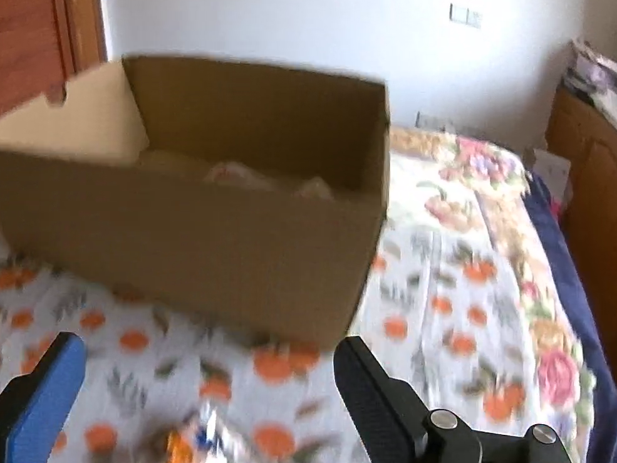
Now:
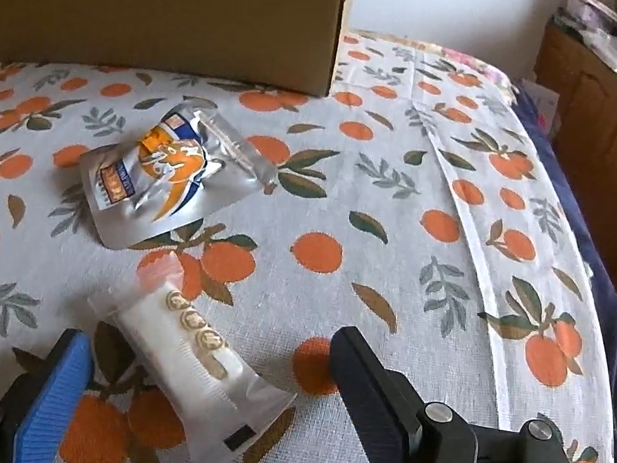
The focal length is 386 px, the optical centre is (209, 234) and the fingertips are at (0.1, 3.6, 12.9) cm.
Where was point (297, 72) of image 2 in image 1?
[310, 327]
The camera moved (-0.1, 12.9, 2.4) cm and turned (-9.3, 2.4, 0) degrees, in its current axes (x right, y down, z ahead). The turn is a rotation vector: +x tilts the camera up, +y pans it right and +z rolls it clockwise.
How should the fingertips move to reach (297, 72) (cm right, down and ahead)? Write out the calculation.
Match in image 1: (310, 327)
Lens distortion: too large to triangulate
Estimated depth ≈ 22.6 cm
Right of the camera ≈ 5.6 cm
Down from the camera ≈ -10.4 cm
From the fingertips = (right, down, depth) - fingertips = (5.6, -10.4, 22.6) - (0.1, 3.6, 12.9) = (5.5, -14.0, 9.7) cm
Between the fingers? no
